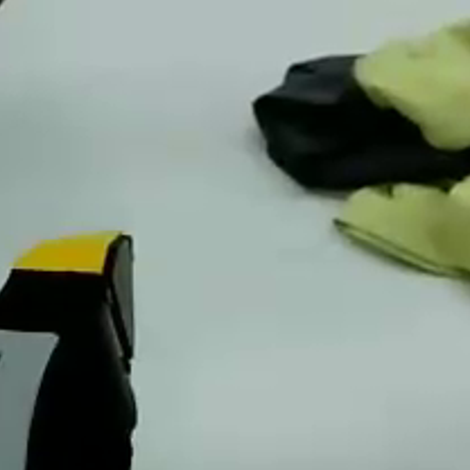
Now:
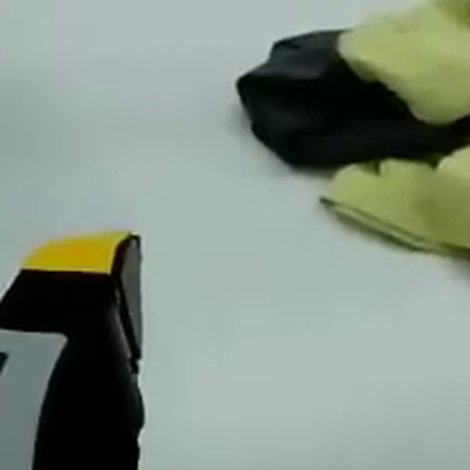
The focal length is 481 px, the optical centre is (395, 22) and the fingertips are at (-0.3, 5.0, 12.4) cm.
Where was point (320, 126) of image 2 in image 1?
[335, 150]
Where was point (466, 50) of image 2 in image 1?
out of view
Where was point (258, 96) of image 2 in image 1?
[275, 118]
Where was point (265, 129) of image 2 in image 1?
[280, 151]
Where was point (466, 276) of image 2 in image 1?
out of view
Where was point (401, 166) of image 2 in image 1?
[413, 190]
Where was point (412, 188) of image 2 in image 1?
[424, 213]
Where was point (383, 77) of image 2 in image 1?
[397, 104]
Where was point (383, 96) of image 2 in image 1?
[397, 121]
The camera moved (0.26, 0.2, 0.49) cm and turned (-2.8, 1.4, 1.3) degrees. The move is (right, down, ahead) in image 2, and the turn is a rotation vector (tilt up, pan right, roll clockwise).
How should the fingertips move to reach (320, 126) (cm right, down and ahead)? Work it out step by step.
Same point in image 1: (335, 150)
Lens distortion: small
Corrected for the turn = (335, 150) rotated by (2.8, -1.4, -1.3) degrees = (326, 127)
Parallax in x = 326 − 320 = 6 px, too small to triangulate
Estimated depth ≈ 27.6 cm
Right of the camera ≈ -4.4 cm
Down from the camera ≈ 6.1 cm
Offset = (right, down, depth) − fingertips = (-4.4, 6.1, 27.6) − (-0.3, 5.0, 12.4) = (-4.1, 1.1, 15.2) cm
Between the fingers? no
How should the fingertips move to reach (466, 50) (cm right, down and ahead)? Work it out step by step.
Same point in image 1: out of view, so can't triangulate
Estimated depth ≈ 28.2 cm
Right of the camera = (x − centre x) × depth ÷ focal length = (466 − 395) × 28.2 ÷ 481 = 4.2 cm
Down from the camera = (y − centre y) × depth ÷ focal length = (50 − 22) × 28.2 ÷ 481 = 1.6 cm
Offset = (right, down, depth) − fingertips = (4.2, 1.6, 28.2) − (-0.3, 5.0, 12.4) = (4.5, -3.4, 15.8) cm
Between the fingers? no
